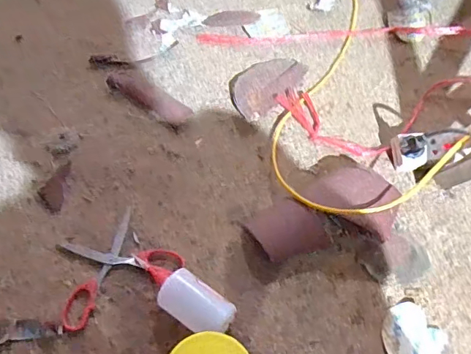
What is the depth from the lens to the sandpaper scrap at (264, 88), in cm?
78.2
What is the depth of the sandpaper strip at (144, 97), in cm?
77.2
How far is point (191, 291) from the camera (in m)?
0.564
